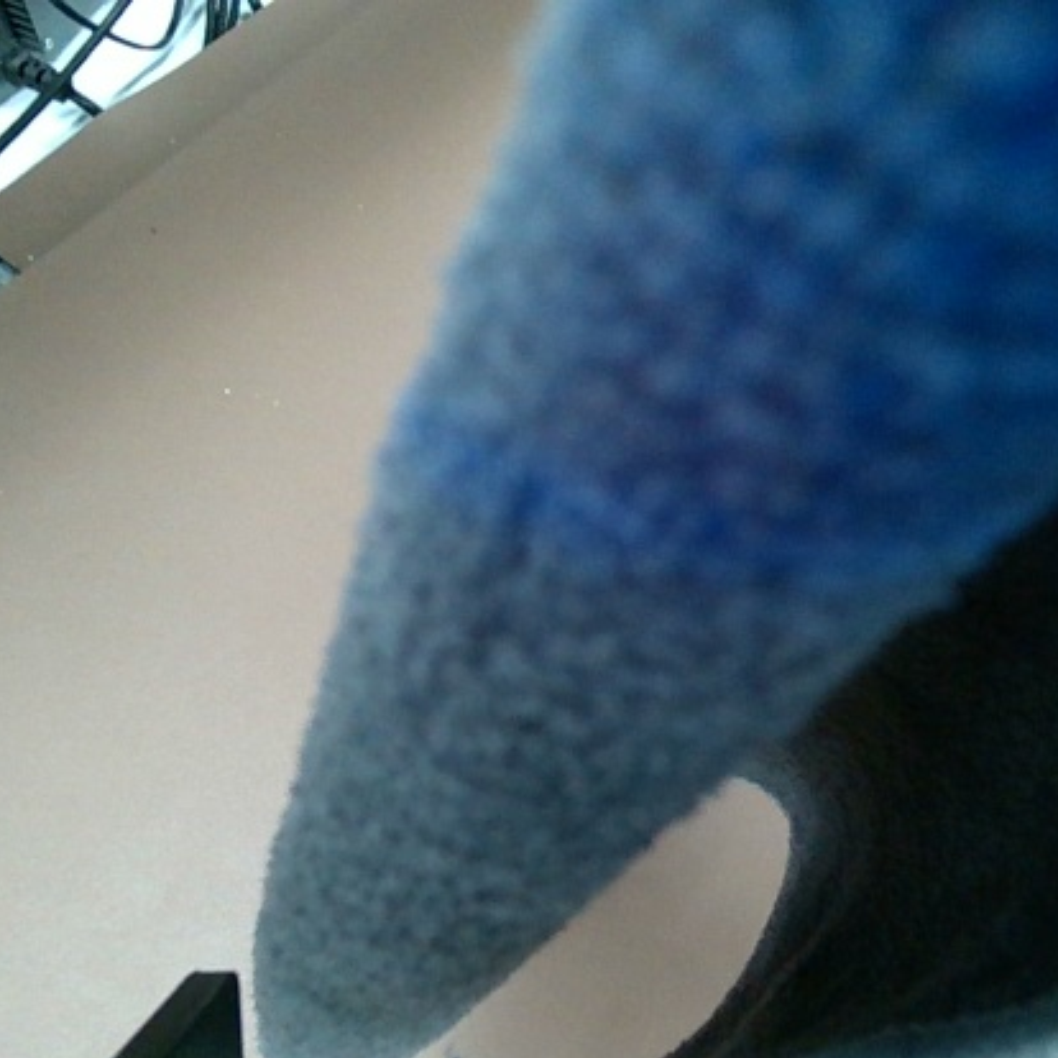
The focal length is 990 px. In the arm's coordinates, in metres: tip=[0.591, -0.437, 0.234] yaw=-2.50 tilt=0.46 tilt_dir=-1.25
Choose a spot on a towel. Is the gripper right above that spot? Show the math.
Towel: at (893, 440)
Where the gripper would land: (478, 988)
Error right in the image ≈ 0.017 m
Error up in the image ≈ 0.039 m
Image right, in the arm's axes = (cos(yaw), sin(yaw)) = (cos(-2.50), sin(-2.50)) = (-0.801, -0.598)
Image up, in the arm's axes = (-sin(yaw), cos(yaw)) = (0.598, -0.801)
Move = error right × image right + error up × image up = 0.017 × (-0.801, -0.598) + 0.039 × (0.598, -0.801) = (0.010, -0.041) m
New position = tip + move = (0.591, -0.437) + (0.010, -0.041) = (0.601, -0.478) m
Distance to move = √(0.010² + (-0.041)²) = 0.042 m
Lined up (within 0.02 m)? 0.042 ≥ 0.02, so no
